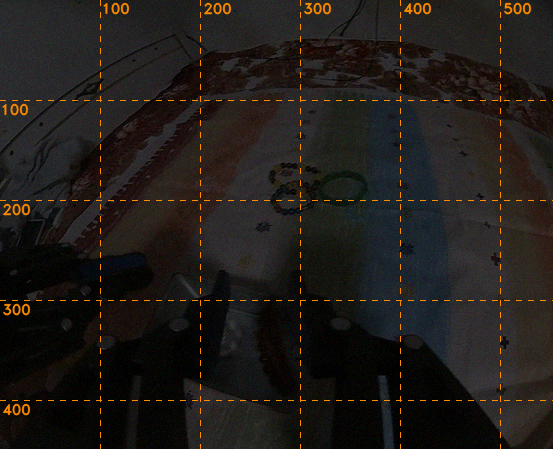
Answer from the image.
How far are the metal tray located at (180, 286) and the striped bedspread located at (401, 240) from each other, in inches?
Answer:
10.3
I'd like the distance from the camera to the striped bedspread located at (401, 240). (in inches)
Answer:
11.1
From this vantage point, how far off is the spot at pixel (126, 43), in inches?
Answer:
27.2
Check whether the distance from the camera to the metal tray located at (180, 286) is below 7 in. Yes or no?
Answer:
No
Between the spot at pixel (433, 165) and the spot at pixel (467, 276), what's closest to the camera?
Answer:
spot at pixel (467, 276)
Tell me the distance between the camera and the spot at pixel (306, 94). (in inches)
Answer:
23.3
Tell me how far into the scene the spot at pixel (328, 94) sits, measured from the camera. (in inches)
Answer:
22.5
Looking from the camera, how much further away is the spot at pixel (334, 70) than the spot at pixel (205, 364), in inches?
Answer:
24.1
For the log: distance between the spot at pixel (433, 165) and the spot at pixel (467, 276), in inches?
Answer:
8.4
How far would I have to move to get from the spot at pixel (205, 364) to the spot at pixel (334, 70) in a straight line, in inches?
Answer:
33.4
